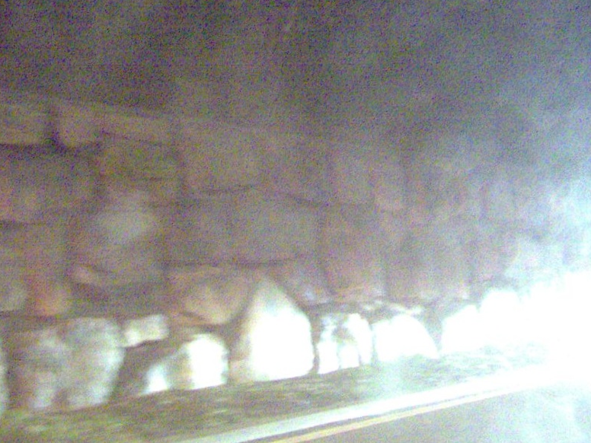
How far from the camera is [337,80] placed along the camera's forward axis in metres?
18.3

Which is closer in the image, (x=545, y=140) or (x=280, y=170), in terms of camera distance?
(x=280, y=170)

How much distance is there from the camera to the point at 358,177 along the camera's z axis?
8.99 meters

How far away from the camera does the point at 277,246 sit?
307 inches

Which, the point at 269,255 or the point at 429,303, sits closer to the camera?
the point at 269,255

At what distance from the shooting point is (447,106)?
57.7 feet

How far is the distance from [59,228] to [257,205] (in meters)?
2.32

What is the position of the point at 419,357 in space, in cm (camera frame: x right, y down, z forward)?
(143, 155, 926)

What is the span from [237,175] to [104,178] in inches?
62.1

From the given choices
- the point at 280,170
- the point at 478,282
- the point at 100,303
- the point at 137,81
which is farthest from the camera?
the point at 137,81

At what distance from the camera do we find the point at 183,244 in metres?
6.83

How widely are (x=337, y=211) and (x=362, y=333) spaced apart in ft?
4.43

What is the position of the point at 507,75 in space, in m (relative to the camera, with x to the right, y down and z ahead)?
(5.77, -3.89, 22.15)

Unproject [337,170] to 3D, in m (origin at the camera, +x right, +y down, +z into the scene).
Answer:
(0.45, -0.55, 8.77)

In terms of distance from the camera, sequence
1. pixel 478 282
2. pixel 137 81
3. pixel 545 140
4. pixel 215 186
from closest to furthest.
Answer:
pixel 215 186, pixel 478 282, pixel 137 81, pixel 545 140

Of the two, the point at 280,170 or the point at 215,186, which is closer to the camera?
the point at 215,186

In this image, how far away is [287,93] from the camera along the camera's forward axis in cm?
1515

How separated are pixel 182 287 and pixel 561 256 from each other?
770cm

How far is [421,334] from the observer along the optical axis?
9.53 metres

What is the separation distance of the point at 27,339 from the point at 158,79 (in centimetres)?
708

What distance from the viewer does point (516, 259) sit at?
11.6 meters

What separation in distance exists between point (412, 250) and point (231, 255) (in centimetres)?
318

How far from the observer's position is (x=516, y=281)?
11.6m
